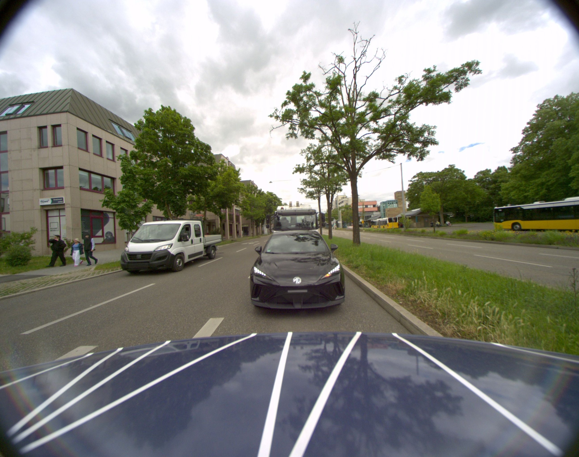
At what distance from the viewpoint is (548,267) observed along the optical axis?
729 cm

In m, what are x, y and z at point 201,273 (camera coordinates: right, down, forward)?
(-3.65, 1.76, 8.31)

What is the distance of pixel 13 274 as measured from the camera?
390 inches

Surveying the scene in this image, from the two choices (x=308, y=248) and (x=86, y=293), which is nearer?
(x=308, y=248)

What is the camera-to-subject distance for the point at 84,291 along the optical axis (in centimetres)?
625

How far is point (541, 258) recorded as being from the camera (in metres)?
8.93

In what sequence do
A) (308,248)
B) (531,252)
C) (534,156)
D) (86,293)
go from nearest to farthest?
(308,248), (86,293), (531,252), (534,156)

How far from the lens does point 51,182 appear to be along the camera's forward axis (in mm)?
18396

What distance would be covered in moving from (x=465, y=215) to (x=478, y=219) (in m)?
4.05

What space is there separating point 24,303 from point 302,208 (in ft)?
34.9

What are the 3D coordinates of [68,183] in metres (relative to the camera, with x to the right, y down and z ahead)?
(-17.16, -3.67, 15.69)

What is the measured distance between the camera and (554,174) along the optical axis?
2218 cm

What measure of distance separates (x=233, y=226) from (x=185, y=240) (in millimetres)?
33781

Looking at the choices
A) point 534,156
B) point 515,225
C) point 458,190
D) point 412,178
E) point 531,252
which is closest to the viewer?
point 531,252

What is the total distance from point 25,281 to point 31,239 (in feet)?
22.6

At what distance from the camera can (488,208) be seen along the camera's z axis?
5130cm

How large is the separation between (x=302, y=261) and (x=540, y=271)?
8.29 m

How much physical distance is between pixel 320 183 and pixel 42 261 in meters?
21.4

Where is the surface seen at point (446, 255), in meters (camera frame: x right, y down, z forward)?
(8.02, 1.29, 10.44)

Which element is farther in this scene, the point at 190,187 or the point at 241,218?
the point at 241,218

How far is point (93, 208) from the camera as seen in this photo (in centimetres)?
1735

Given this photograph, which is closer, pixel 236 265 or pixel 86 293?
pixel 86 293

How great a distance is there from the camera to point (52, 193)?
631 inches
